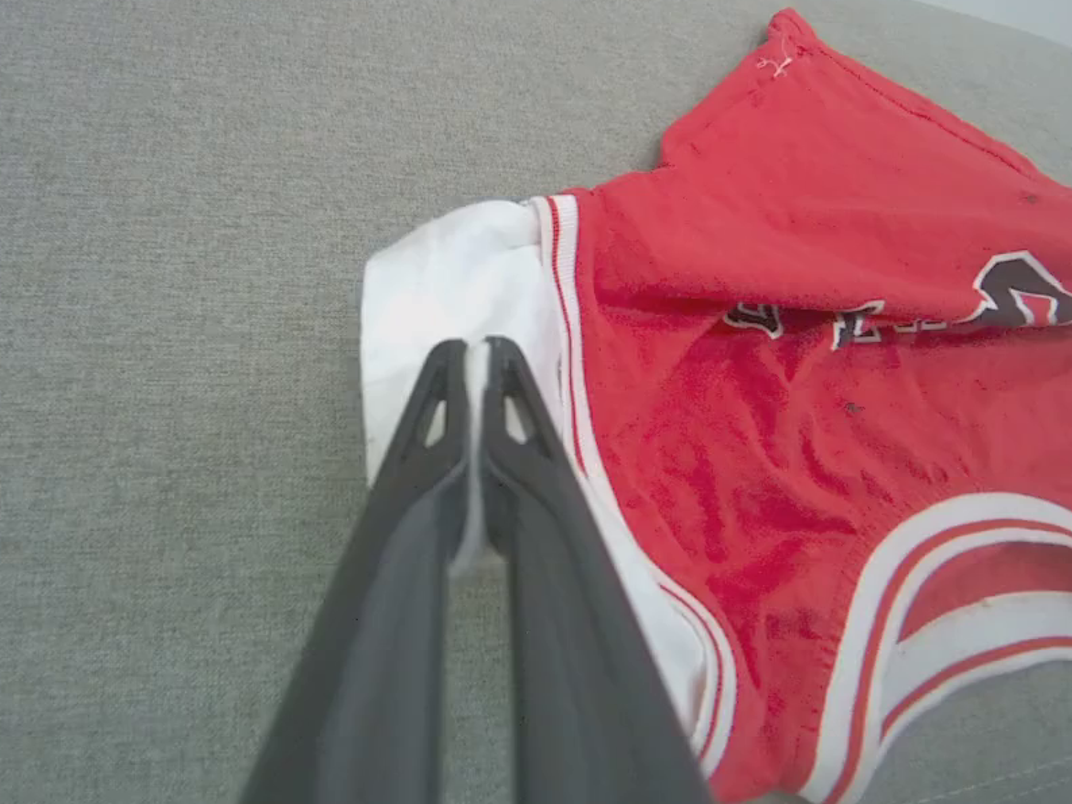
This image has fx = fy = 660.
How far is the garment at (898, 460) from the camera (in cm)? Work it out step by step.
Actual size ~ 22.8 cm
Edges: (692, 112), (1022, 667)
Size in the image = sqrt((1022 - 692)**2 + (667 - 112)**2) = 646 px
Distance = focal length * actual size / size in the image = 660 * 22.8 / 646 = 23.3 cm
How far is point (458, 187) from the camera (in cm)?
24.0
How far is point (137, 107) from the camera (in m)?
0.228
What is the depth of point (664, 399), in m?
0.204
